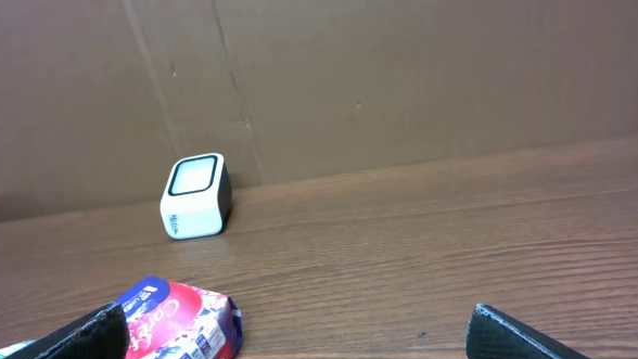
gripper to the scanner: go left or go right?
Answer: left
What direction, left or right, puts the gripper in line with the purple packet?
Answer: left
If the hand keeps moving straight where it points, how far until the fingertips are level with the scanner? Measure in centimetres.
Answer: 38.7
